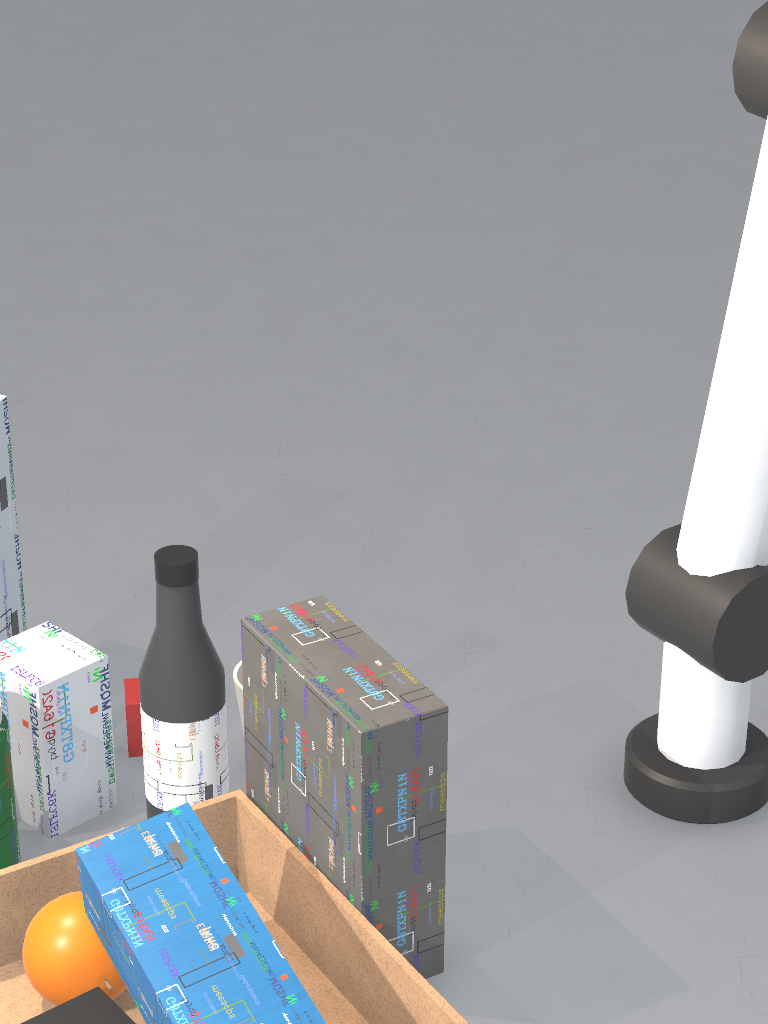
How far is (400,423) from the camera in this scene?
221.0 cm

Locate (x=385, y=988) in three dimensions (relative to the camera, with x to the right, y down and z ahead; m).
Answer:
(0.001, 0.298, 1.348)

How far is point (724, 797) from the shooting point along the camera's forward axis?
61.79 inches

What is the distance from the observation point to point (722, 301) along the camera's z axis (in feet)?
8.251

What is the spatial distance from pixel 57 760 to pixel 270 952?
0.341 meters

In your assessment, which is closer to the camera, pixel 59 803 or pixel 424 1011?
pixel 424 1011

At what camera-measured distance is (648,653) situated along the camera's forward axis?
1.801 m

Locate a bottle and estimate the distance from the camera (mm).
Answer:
(181, 693), 1481 mm

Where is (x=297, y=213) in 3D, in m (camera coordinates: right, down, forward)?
(-0.112, -0.386, 2.789)

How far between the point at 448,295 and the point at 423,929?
1.243 meters

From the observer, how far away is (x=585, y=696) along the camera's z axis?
1.741m

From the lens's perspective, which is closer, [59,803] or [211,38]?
[59,803]

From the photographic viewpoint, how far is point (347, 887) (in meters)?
1.382

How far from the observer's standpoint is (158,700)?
1.487 metres

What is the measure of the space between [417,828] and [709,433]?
353mm

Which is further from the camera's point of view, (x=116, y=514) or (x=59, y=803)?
(x=116, y=514)

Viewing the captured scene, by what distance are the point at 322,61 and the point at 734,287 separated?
81.76 inches

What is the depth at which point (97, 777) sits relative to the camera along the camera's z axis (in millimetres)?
1578
